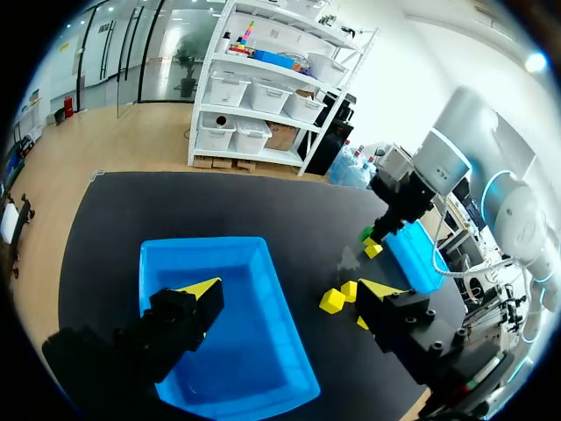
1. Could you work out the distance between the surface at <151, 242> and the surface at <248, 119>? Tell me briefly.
Straight line: 159cm.
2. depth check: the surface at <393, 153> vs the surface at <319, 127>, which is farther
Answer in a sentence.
The more distant is the surface at <393, 153>.
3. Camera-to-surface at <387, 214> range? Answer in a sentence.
I'd say 31cm.
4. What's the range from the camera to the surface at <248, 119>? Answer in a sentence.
It's roughly 148cm from the lens.
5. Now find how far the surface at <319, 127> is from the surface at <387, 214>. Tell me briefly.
Straight line: 144cm.
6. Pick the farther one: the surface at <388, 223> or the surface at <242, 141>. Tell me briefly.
Probably the surface at <242, 141>.
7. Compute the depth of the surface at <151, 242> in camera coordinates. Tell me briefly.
Maybe 18cm.
